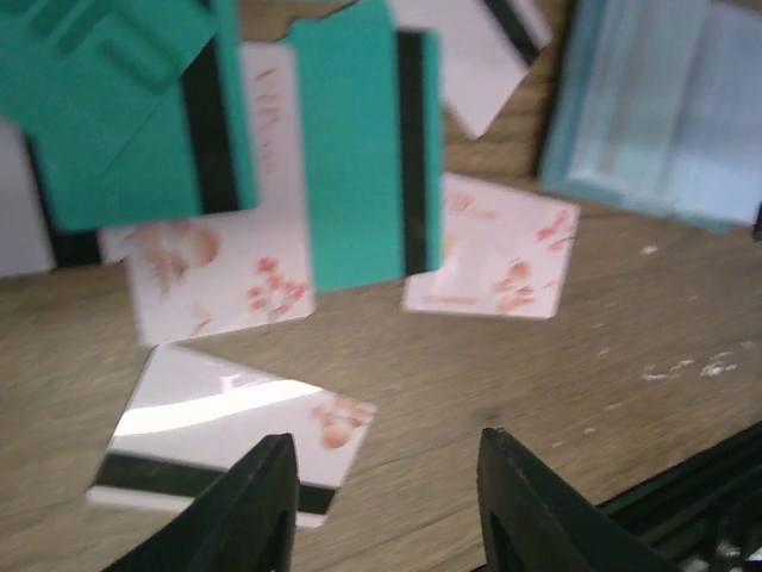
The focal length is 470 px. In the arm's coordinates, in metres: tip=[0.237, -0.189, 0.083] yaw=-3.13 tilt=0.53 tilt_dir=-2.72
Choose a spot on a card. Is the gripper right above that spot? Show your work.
Card: pixel (508, 238)
Where the gripper would land: (281, 346)
Error right in the image ≈ 0.100 m
Error up in the image ≈ 0.031 m
Image right, in the arm's axes = (cos(yaw), sin(yaw)) = (cos(-3.13), sin(-3.13)) = (-1.000, -0.012)
Image up, in the arm's axes = (-sin(yaw), cos(yaw)) = (0.012, -1.000)
Move = error right × image right + error up × image up = 0.100 × (-1.000, -0.012) + 0.031 × (0.012, -1.000) = (-0.100, -0.032) m
New position = tip + move = (0.237, -0.189) + (-0.100, -0.032) = (0.137, -0.221) m
Distance to move = √((-0.100)² + (-0.032)²) = 0.105 m
Lined up (within 0.02 m)? 0.105 ≥ 0.02, so no
